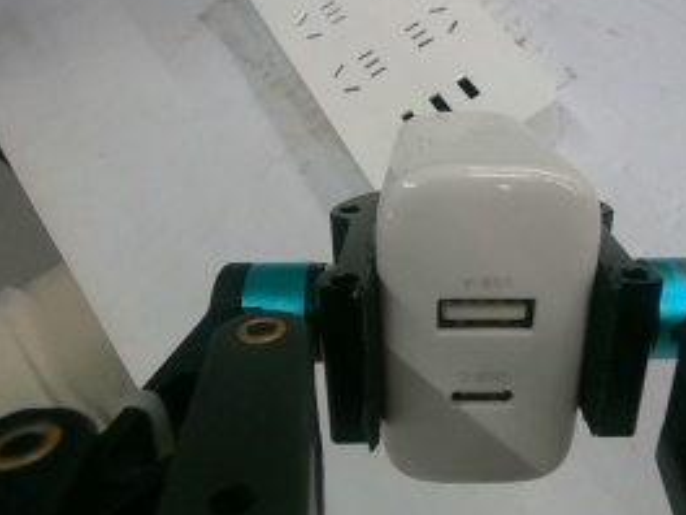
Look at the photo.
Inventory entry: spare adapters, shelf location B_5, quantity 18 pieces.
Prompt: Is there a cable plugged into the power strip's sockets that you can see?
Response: No, the sockets I can see are empty.

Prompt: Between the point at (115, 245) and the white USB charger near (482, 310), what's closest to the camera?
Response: white USB charger near (482, 310)

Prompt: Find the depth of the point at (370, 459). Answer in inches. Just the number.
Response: 8.6

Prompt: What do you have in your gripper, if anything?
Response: I'm holding a white USB charger.

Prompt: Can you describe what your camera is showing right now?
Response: A black gripper with teal parts is holding a white block with two ports above a pale surface, with a white power strip lying behind it.

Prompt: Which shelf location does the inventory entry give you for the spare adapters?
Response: Shelf location B_5

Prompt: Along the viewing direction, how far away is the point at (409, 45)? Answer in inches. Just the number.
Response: 10.1

